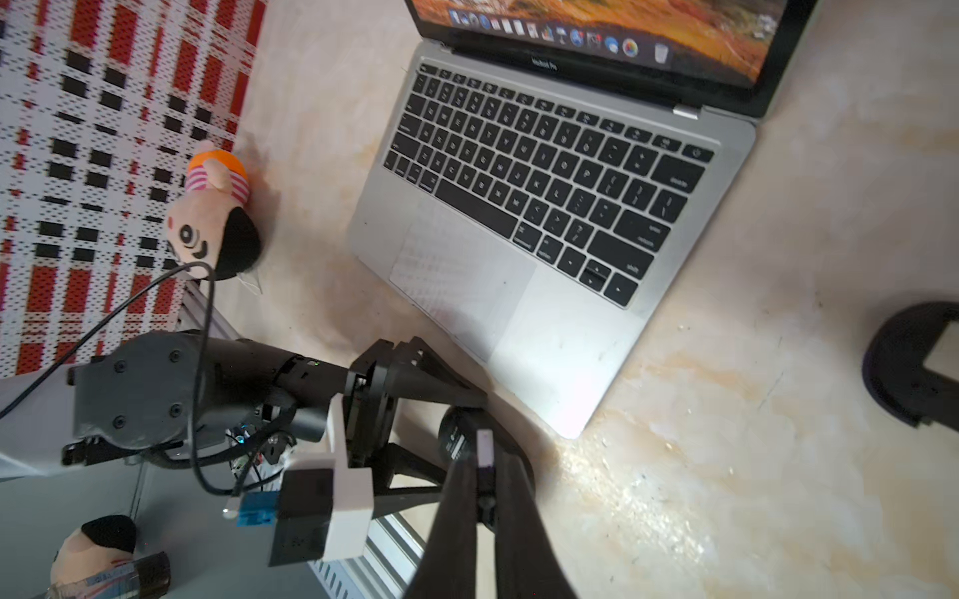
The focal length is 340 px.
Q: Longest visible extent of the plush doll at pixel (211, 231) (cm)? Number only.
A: 14.6
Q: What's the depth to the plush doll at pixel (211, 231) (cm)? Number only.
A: 42.5
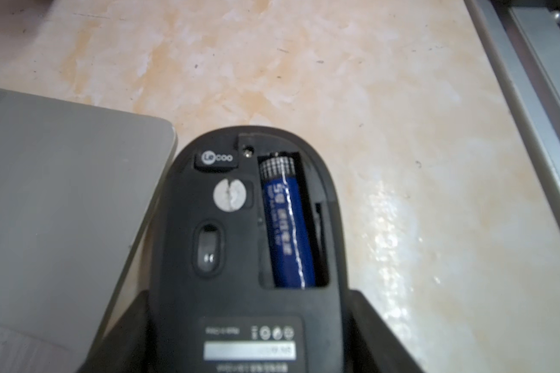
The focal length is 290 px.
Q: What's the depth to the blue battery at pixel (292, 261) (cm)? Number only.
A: 8.1
